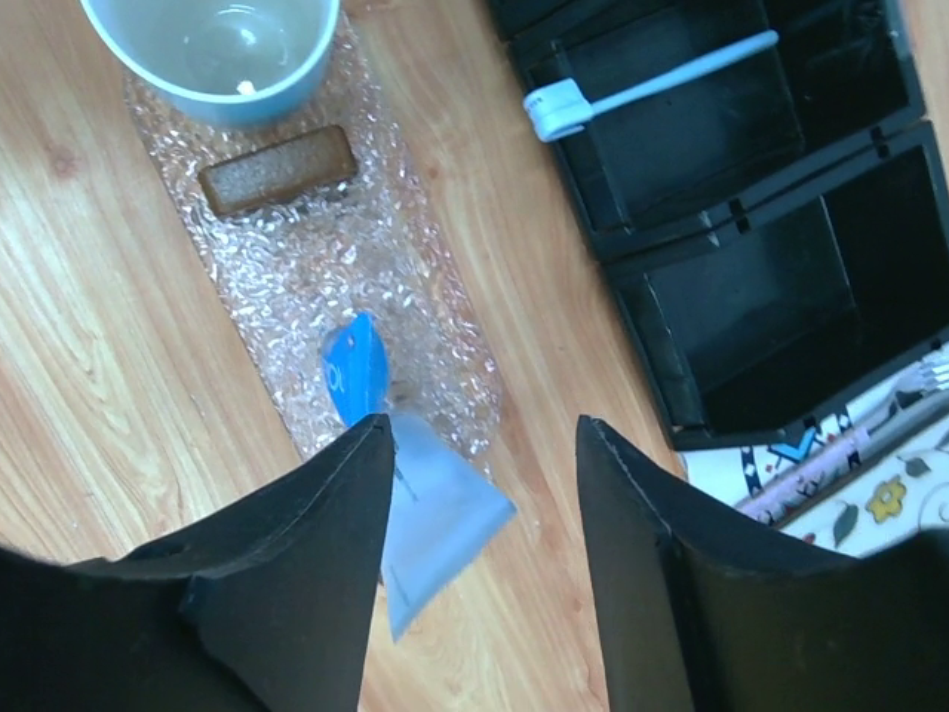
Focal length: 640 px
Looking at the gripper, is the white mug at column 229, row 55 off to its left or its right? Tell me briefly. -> The white mug at column 229, row 55 lies to the gripper's left.
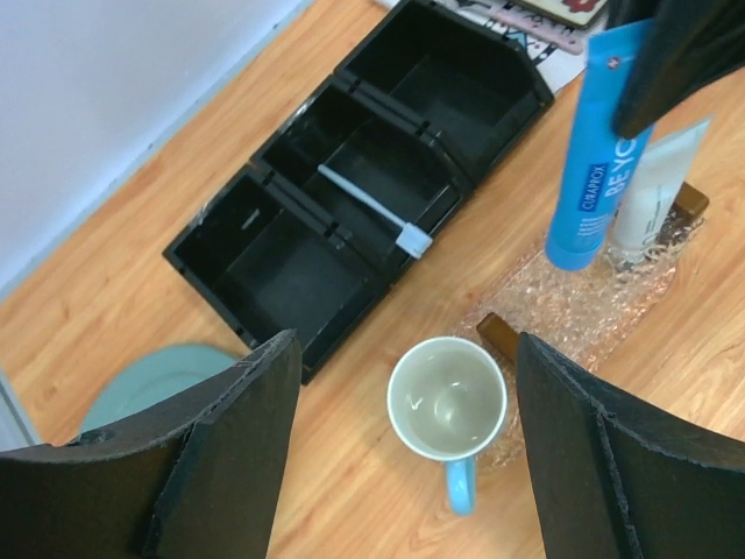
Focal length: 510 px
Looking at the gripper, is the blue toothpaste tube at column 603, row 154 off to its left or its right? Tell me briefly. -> The blue toothpaste tube at column 603, row 154 lies to the gripper's right.
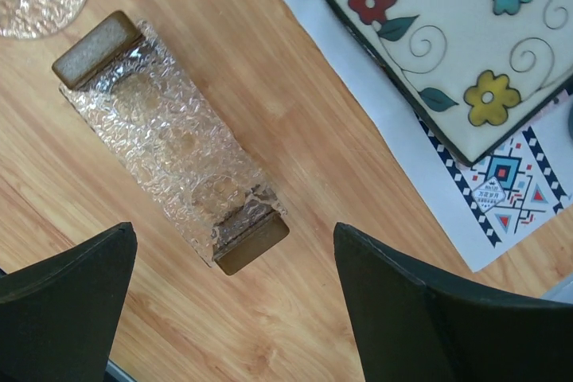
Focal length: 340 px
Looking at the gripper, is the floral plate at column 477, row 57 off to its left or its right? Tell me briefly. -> The floral plate at column 477, row 57 lies to the gripper's right.
